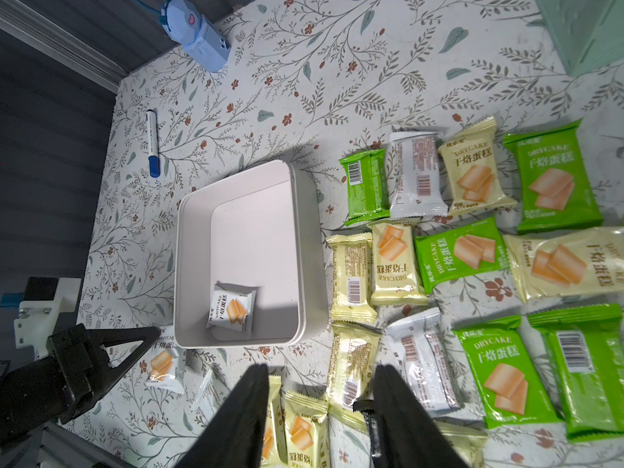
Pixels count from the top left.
Query: Looking from the camera, where would a wedge on the pale yellow packet located at x=592, y=260 stop it from drifting sideways into the white cookie packet located at x=231, y=311, left or right?
Result: Left
Query: Looking from the camera, should the label 'the white cookie packet located at x=231, y=311 is on the right of the pale yellow packet located at x=592, y=260' be rejected?
Result: Yes
